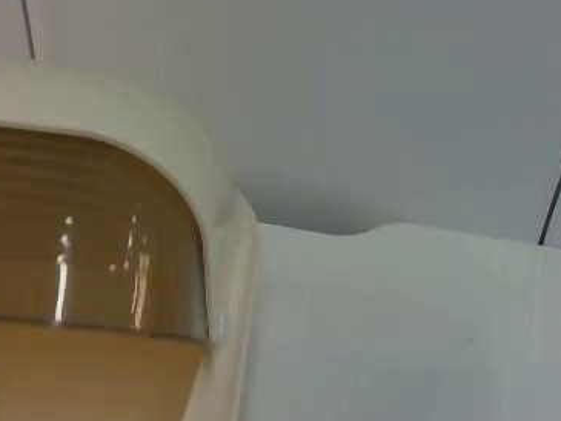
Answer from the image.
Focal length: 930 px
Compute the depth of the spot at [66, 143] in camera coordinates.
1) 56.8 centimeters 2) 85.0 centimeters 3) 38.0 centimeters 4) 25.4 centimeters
3
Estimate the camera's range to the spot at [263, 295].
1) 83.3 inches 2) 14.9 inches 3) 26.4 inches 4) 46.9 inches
3
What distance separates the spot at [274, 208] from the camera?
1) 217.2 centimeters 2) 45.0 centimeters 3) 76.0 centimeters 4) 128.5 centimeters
3
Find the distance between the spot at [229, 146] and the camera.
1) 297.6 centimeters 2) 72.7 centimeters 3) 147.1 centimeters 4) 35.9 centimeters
2
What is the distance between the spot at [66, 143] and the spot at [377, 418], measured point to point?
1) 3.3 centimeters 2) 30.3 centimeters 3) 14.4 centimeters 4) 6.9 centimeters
2
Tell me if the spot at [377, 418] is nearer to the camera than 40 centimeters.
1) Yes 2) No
2
